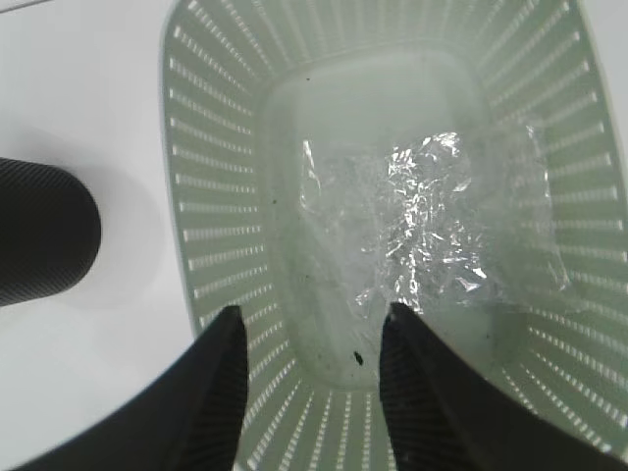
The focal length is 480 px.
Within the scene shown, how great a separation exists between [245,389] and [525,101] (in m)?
0.17

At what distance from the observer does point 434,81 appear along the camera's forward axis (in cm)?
25.2

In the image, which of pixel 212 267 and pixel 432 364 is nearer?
pixel 432 364

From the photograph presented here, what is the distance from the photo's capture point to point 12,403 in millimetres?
294

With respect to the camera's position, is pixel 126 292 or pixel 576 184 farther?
pixel 126 292

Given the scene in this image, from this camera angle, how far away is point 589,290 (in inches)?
7.30

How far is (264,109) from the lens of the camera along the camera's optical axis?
261mm

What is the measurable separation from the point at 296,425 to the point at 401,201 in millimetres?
120

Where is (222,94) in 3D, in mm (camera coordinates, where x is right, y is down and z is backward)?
(-44, -57, -224)

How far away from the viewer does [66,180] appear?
27.2 cm

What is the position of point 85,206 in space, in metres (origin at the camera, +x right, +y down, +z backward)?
(-0.130, -0.006, -0.274)

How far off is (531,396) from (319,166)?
5.83 inches

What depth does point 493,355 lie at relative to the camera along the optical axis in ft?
0.82

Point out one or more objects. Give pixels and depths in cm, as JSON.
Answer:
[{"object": "pen holder", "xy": [39, 231], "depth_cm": 23.1}, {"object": "crumpled plastic sheet", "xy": [432, 231], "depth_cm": 25.0}]

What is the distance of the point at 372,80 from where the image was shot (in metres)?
0.26

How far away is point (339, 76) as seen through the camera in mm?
259

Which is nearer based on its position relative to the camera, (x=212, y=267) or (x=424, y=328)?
(x=424, y=328)

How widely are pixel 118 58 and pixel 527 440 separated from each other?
0.930 feet
